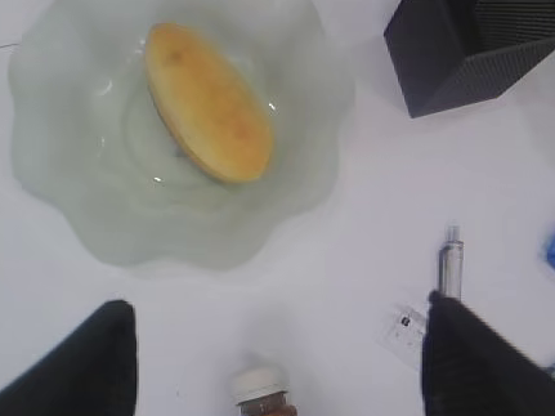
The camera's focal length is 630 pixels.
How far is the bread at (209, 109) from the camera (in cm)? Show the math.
Physical span ~ 11.8 cm
Edge pixels: (152, 27), (258, 178)
Span in the image = sqrt((258 - 152)**2 + (178 - 27)**2) = 184 px
Depth = focal length * physical span / span in the image = 630 * 11.8 / 184 = 40.4 cm
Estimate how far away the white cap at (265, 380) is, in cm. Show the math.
Physical span ~ 3.3 cm
Edge pixels: (232, 389), (285, 375)
Span in the image = sqrt((285 - 232)**2 + (389 - 375)**2) = 55 px
Depth = focal length * physical span / span in the image = 630 * 3.3 / 55 = 37.8 cm
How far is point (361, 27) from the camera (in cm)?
48.4
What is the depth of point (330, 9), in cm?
48.5
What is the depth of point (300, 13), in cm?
42.6
